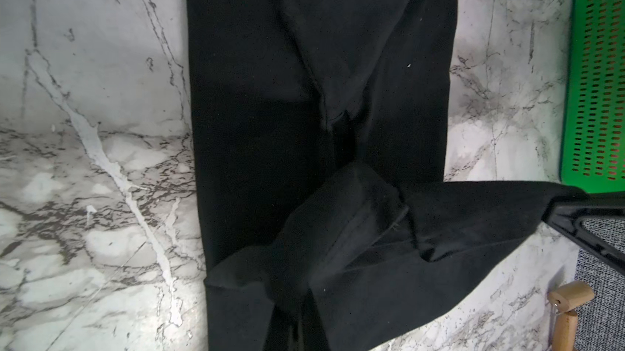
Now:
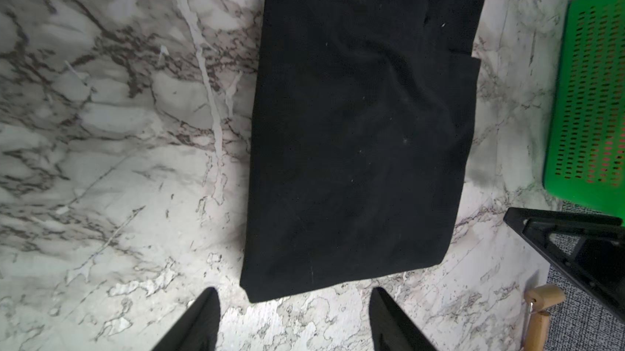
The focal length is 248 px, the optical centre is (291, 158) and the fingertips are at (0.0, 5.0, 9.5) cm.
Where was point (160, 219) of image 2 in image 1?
out of view
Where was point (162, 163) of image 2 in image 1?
[111, 310]
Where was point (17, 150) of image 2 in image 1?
out of view
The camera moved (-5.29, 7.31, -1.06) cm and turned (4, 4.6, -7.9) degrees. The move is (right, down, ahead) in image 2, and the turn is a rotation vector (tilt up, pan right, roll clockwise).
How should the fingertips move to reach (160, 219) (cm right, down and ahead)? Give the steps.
Same point in image 1: out of view, so can't triangulate
Estimated depth ~ 14.1 cm
Right of the camera ~ -7.5 cm
Down from the camera ~ 3.3 cm
Offset = (right, down, depth) - fingertips = (-7.5, 3.3, 14.1) - (0.0, 5.0, 9.5) = (-7.5, -1.7, 4.6) cm
Between the fingers? no
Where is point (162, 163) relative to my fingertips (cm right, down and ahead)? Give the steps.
Same point in image 1: (111, 310)
Lens distortion: small
Without the rotation = (111, 310) rotated by (-4, -4.6, 7.9) degrees = (46, 316)
Shift in y = 316 - 163 = 153 px
Pixels from centre = 316 - 158 = 158 px
Depth = (focal length * move down - pixels from centre * move ahead) / shift = (248 * 7.31 - 158 * (-1.06)) / 153 = (1812.88 - (-167.48)) / 153 = 1980.36 / 153 = 12.9 cm
Right of the camera = (x - centre x) * depth / focal length = (162 - 291) * 12.9 / 248 = -6.7 cm
Down from the camera = (y - centre y) * depth / focal length = (163 - 158) * 12.9 / 248 = 0.3 cm
Offset = (right, down, depth) - fingertips = (-6.7, 0.3, 12.9) - (0.0, 5.0, 9.5) = (-6.7, -4.7, 3.4) cm
Between the fingers? no
